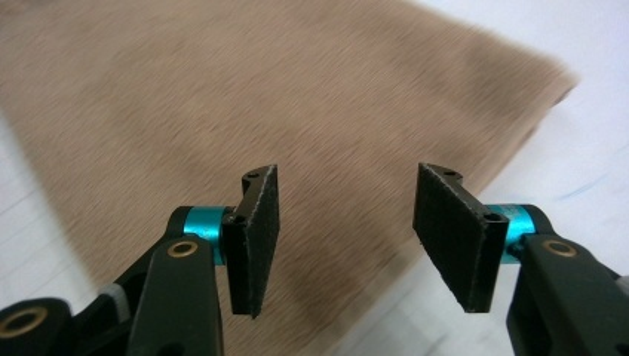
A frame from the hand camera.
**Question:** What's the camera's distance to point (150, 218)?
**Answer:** 6.4 inches

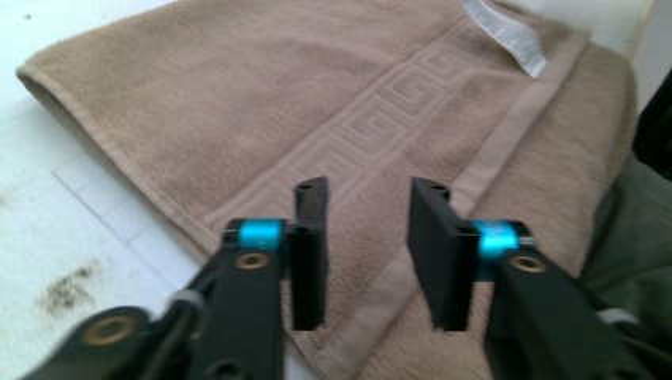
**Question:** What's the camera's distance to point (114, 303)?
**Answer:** 5.9 inches

